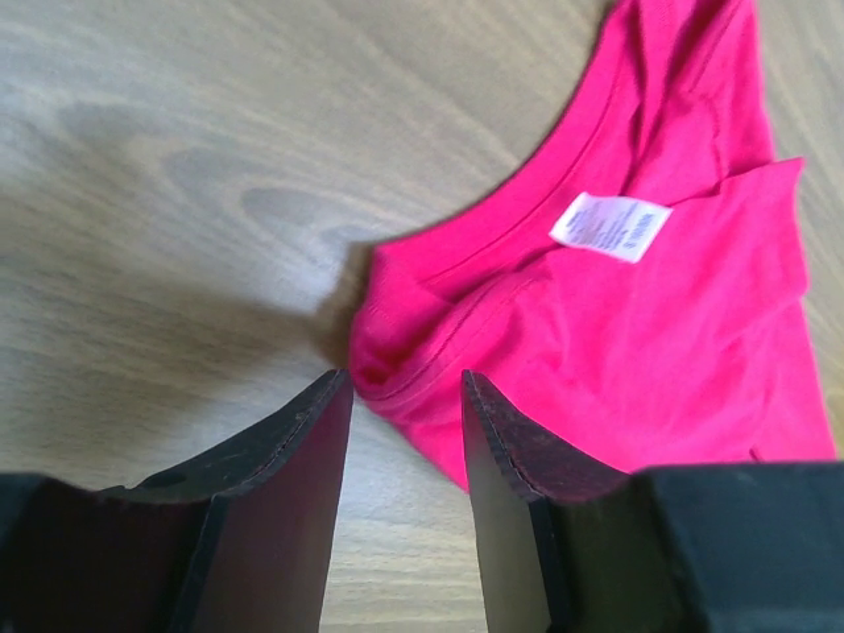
<question>Does the red cloth near 673,356 have to be shifted right or left in the frame to come in line with the gripper?</question>
<answer>left</answer>
<question>Is the straight-line distance from the robot's fingertips to the small white neck label more than 24 cm? Reply YES or NO.</question>
<answer>NO</answer>
<question>Will the fingertips stop short of the red cloth near 673,356 if the gripper is pushed forward 20 cm? Reply YES or NO.</question>
<answer>NO</answer>
<question>can you tell me if the small white neck label is down or up from the red cloth near 673,356 in the picture?</question>
<answer>up</answer>
